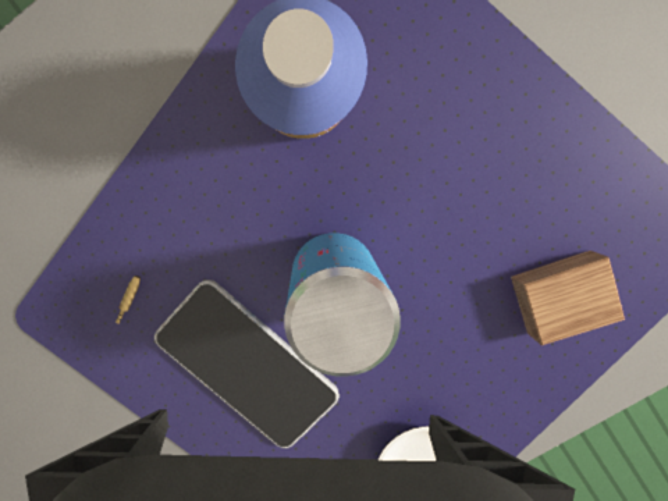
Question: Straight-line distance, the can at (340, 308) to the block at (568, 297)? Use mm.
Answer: around 201 mm

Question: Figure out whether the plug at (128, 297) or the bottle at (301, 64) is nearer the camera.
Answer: the bottle

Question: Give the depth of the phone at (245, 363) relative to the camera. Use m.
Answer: around 0.40 m

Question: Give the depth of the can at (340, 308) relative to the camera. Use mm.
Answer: around 275 mm

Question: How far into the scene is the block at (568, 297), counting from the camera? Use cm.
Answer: around 38 cm

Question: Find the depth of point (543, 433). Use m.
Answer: around 0.44 m

